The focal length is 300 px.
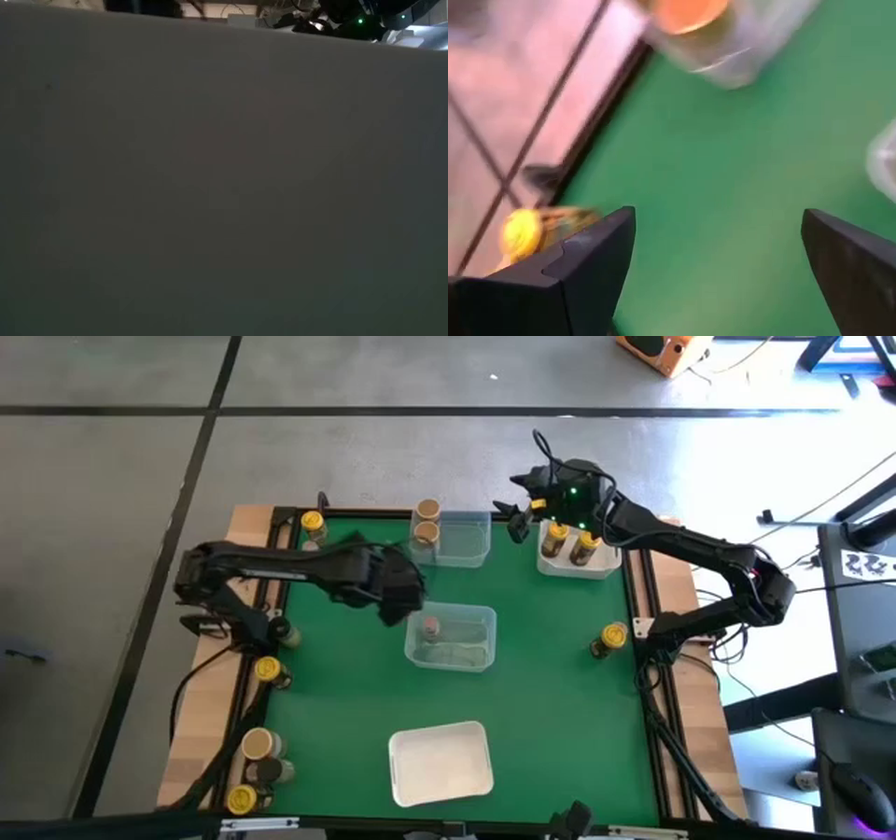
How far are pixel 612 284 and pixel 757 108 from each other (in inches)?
10.12

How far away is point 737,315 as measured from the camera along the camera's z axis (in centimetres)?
29.7

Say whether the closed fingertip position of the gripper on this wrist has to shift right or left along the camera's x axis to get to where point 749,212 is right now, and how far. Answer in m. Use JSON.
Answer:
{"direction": "right", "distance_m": 0.063}

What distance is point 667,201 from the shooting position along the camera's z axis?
350 mm

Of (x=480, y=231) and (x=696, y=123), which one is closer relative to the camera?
(x=696, y=123)

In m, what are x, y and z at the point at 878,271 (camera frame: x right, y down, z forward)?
(0.046, 0.023, 0.064)

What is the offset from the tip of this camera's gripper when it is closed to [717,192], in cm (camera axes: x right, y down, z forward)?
(3.3, 0.6, 21.0)

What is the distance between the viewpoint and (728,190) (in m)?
0.313

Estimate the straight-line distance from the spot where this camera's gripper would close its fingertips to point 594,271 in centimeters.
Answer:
4.7

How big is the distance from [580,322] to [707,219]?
0.258 metres

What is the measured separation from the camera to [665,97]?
1.192ft

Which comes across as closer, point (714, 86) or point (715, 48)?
point (715, 48)

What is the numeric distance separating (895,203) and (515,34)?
233.8cm

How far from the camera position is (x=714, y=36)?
0.743 ft

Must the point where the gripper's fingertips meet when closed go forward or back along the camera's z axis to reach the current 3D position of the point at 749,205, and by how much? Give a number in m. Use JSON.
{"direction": "forward", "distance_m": 0.191}

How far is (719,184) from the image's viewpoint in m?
0.319

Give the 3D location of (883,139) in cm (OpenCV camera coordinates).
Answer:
(17.8, -2.4, 24.5)

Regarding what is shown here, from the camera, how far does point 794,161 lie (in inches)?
11.05

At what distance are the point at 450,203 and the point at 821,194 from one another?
268.8cm

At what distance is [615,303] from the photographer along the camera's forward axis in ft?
0.302

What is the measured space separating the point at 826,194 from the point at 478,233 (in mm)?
2331

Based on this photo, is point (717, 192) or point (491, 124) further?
point (491, 124)

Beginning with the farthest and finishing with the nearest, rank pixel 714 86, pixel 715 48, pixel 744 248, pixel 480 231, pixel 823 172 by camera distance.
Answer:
pixel 480 231
pixel 714 86
pixel 744 248
pixel 823 172
pixel 715 48

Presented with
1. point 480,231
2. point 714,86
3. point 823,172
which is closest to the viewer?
point 823,172

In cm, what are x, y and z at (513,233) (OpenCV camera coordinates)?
(-16.3, 6.8, 31.6)

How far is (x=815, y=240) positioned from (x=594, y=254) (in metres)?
0.066

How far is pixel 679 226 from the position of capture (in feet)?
1.112
